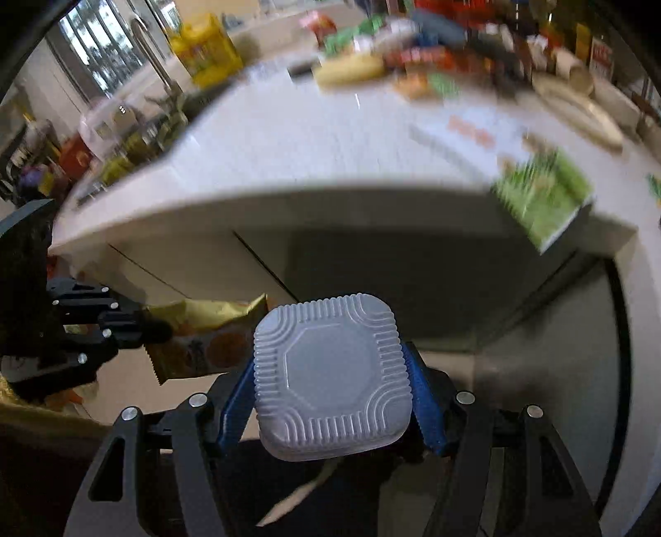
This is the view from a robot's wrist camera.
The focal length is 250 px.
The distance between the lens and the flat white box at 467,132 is 14.1 centimetres.
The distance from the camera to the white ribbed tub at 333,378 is 8.9 centimetres.
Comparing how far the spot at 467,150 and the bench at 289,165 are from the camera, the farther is the bench at 289,165.
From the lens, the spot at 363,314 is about 10.2 centimetres away.
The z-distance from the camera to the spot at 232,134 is 23.3 centimetres.
